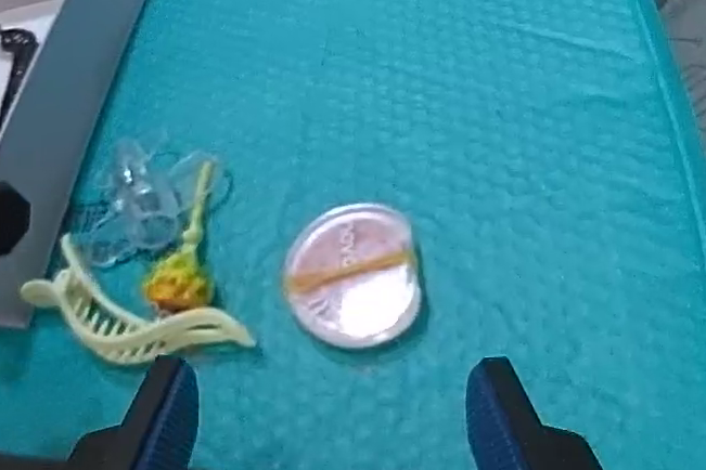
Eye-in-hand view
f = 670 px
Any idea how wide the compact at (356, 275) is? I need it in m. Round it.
0.05 m.
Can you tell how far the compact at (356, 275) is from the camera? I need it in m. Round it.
0.24 m.
